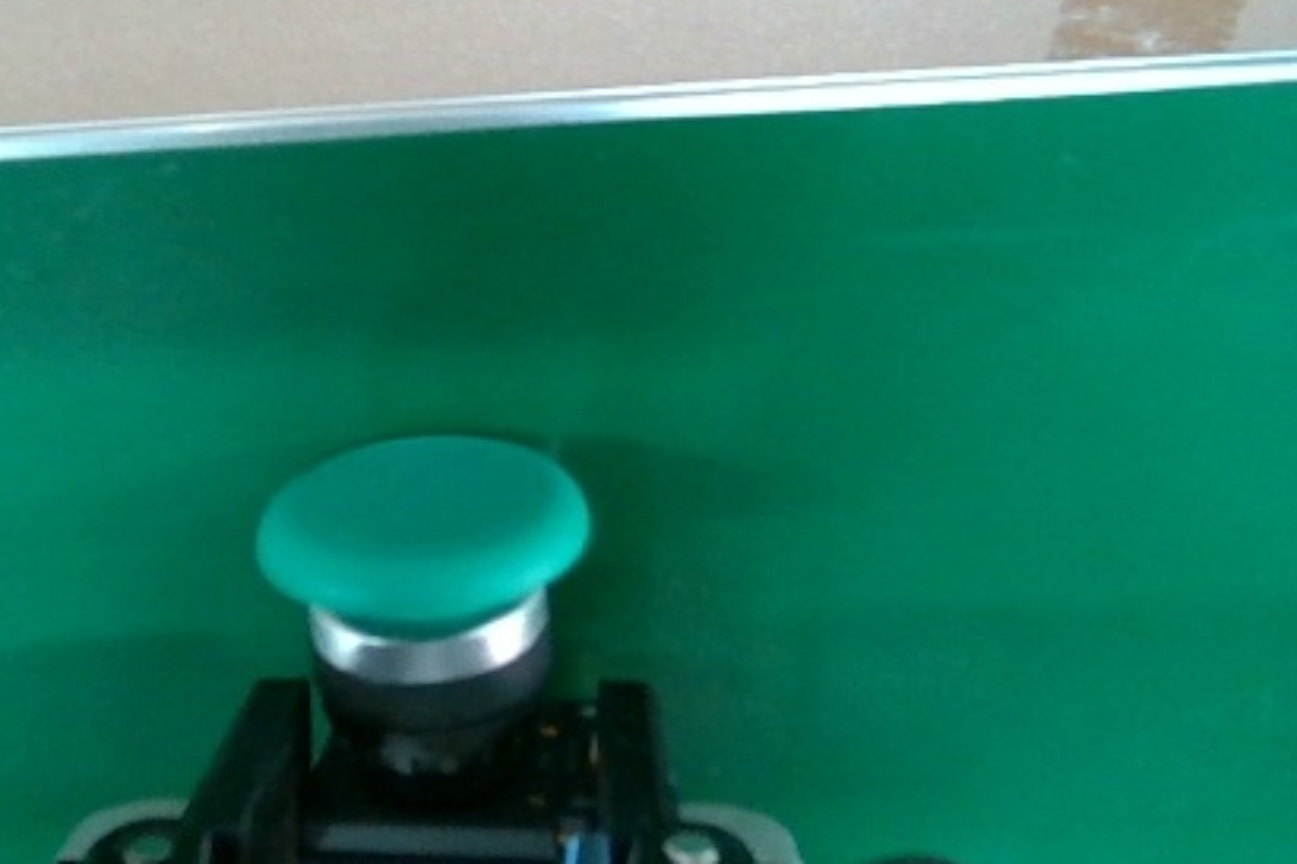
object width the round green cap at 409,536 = 4 cm
